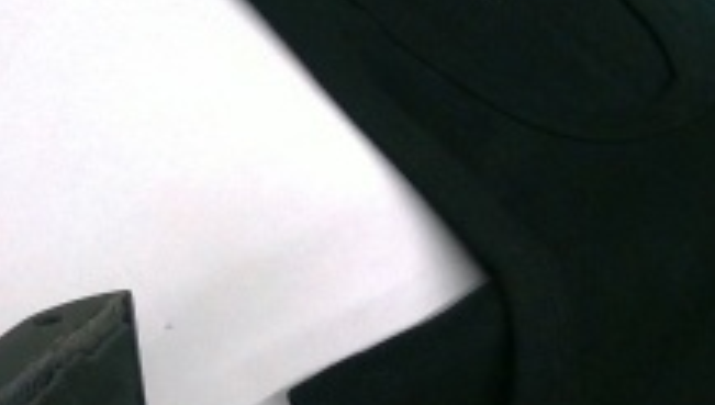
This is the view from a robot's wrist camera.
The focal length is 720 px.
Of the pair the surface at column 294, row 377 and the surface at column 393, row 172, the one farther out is the surface at column 393, row 172.
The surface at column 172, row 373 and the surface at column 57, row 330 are 91mm apart.
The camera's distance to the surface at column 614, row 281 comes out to 205mm.
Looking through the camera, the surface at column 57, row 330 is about 79mm away.
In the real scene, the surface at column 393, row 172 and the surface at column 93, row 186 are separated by 84mm, point to point.
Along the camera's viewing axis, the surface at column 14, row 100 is 212mm out.
